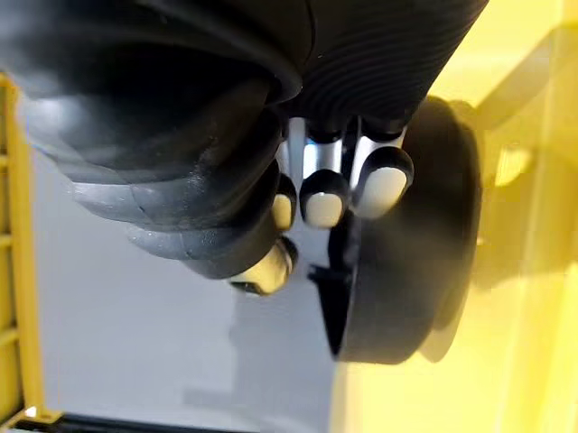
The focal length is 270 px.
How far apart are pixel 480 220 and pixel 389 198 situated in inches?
4.48

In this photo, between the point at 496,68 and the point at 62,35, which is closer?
the point at 62,35

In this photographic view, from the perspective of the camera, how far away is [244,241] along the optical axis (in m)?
0.081

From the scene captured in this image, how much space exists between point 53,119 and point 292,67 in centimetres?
4.5

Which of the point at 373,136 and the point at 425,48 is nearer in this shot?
the point at 425,48

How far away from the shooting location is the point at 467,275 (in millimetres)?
198

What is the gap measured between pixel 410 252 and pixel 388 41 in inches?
4.17

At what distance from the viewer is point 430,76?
7.8 cm

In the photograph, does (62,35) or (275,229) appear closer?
(62,35)

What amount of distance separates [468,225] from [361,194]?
0.100 meters

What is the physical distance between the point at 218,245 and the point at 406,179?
0.079m

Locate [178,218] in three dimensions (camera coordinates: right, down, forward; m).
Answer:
(-0.025, -0.002, 0.066)

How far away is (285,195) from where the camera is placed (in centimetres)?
10.4

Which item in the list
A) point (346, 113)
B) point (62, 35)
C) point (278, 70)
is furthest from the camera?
point (346, 113)

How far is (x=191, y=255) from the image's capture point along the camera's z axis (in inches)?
3.08

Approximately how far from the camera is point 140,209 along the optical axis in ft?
0.205

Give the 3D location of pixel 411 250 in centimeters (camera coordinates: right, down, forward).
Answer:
(6.8, 1.2, 14.4)

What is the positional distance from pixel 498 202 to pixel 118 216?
0.228m

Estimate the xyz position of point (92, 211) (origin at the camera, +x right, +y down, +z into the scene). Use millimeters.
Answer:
(-46, -4, 66)

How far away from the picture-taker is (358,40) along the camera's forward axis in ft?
0.198

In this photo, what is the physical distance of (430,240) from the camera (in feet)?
0.542

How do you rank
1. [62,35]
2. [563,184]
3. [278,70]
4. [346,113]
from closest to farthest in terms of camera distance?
1. [62,35]
2. [278,70]
3. [346,113]
4. [563,184]

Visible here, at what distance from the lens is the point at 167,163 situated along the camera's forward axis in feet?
0.177
